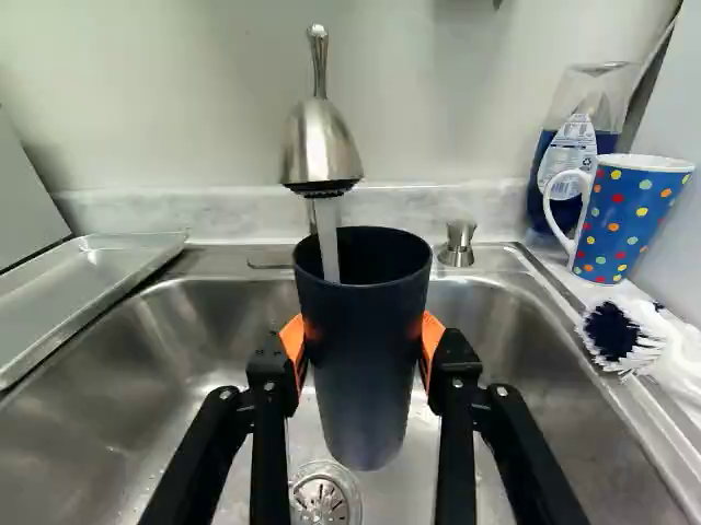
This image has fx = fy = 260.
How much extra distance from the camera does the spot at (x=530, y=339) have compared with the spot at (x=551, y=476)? about 21.9 cm
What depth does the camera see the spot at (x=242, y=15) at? about 34.5 cm
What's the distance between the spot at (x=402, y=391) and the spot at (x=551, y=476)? about 7.9 cm
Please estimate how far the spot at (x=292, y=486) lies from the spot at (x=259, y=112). about 54.8 cm
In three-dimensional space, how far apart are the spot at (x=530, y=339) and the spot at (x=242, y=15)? about 56.0 cm
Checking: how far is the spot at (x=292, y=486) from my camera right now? about 35.0 cm
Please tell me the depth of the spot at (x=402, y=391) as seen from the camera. about 15.5 cm
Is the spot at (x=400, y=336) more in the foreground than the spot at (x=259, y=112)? yes
